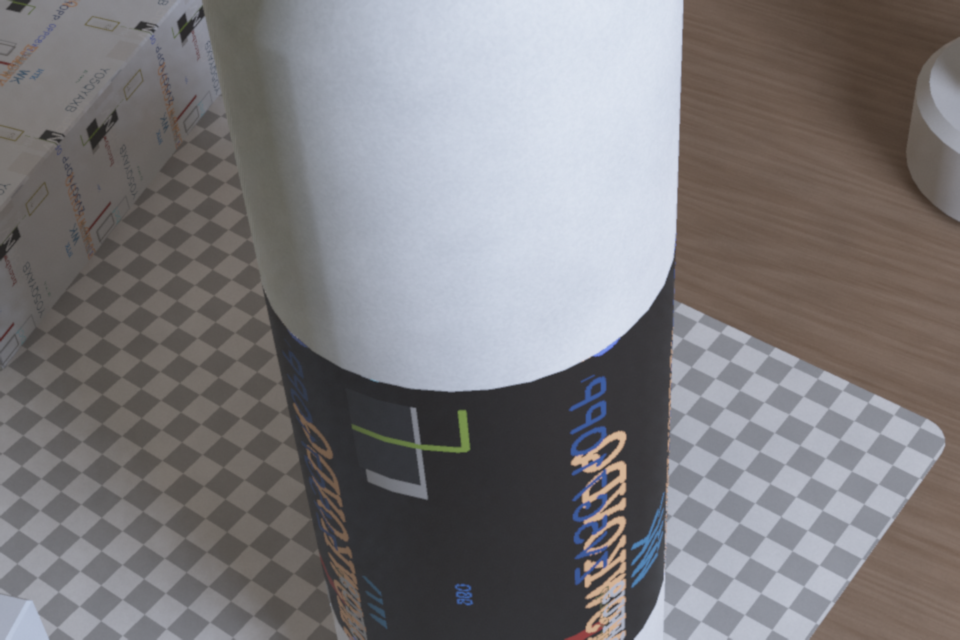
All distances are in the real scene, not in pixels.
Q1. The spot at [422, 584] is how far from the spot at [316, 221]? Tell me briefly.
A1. Roughly 10.8 centimetres.

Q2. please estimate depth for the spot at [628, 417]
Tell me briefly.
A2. 36.8 centimetres or so.

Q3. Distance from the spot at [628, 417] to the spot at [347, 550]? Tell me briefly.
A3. Around 7.6 centimetres.

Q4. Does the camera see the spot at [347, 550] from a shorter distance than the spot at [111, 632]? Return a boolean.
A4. true

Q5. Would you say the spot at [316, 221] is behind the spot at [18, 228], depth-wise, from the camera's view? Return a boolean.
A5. false

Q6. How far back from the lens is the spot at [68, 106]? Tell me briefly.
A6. Somewhere near 57.1 centimetres.

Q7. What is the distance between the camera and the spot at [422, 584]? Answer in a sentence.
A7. That's 39.2 centimetres.

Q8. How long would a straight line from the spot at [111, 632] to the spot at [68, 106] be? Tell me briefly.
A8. Somewhere around 17.8 centimetres.

